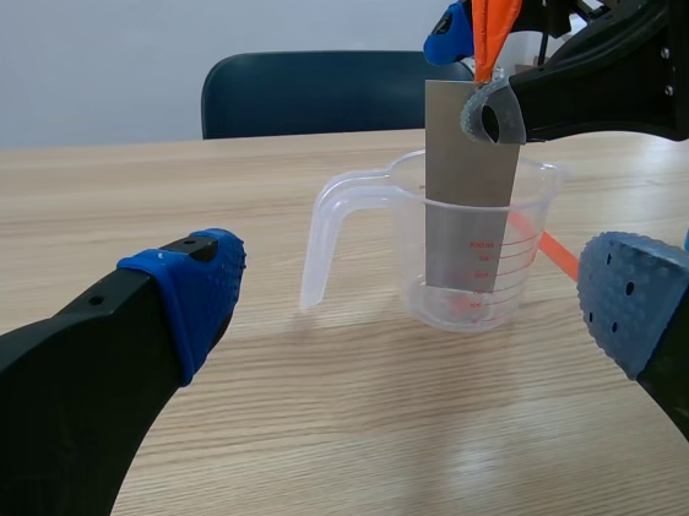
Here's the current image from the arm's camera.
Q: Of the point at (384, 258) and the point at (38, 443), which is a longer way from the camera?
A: The farther one is the point at (384, 258).
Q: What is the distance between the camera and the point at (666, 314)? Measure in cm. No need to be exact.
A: 9 centimeters or so.
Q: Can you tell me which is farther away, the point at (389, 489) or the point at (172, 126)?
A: That would be the point at (172, 126).
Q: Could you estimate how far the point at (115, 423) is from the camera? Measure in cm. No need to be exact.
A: Around 8 centimeters.
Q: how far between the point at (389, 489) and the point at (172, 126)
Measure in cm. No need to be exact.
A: 102 centimeters or so.
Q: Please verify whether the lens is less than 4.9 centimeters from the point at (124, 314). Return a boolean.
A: false
